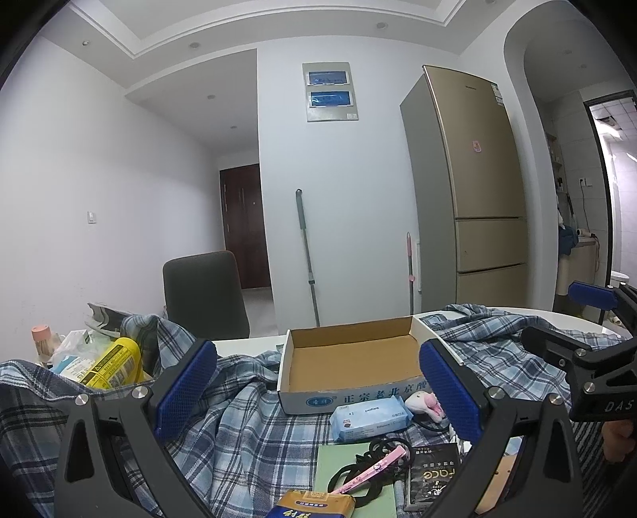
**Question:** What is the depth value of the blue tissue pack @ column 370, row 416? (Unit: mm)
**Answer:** Depth: 221 millimetres.

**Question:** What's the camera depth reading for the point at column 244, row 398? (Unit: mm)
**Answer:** Depth: 270 millimetres.

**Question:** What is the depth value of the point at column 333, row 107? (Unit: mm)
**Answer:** 1330 millimetres.

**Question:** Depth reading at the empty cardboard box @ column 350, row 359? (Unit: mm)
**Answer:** It's roughly 390 millimetres from the lens.

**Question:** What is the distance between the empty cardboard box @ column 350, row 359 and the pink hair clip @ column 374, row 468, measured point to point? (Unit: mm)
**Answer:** Straight line: 241 millimetres.

